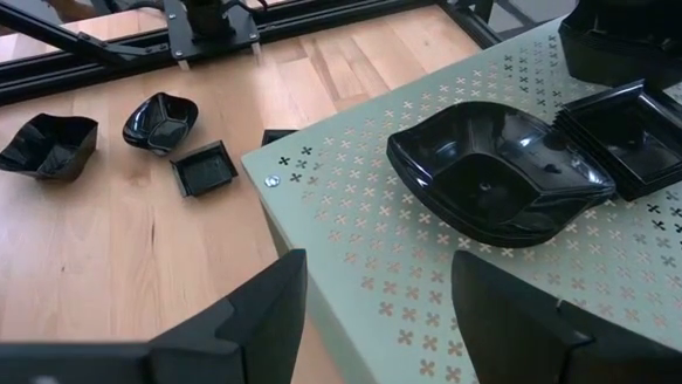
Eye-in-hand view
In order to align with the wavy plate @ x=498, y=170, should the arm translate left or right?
For the wavy plate @ x=498, y=170, it's right.
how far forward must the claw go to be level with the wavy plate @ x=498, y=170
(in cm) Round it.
About 9 cm, forward only.
